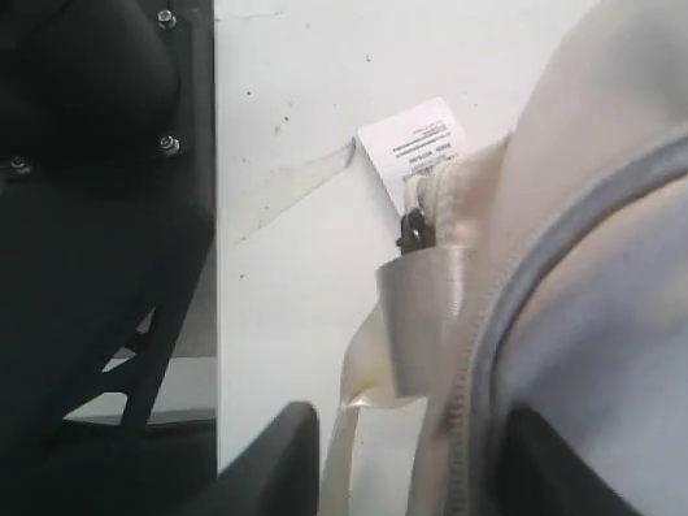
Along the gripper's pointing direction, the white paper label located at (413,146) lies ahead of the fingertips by 21.5 centimeters.
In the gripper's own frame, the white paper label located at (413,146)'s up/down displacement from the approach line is 2.6 centimeters up.
